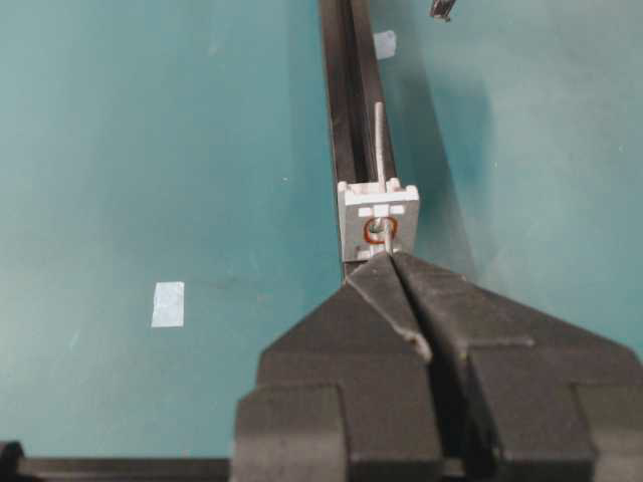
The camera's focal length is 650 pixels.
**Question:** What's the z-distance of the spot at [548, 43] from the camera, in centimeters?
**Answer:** 30 cm.

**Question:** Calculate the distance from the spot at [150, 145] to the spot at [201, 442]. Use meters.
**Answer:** 0.13 m.

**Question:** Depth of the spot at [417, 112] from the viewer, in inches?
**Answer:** 11 in.

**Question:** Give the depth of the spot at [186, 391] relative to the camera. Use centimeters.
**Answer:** 21 cm.

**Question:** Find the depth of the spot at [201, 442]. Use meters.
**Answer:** 0.20 m.

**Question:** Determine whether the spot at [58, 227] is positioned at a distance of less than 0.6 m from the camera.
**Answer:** Yes.

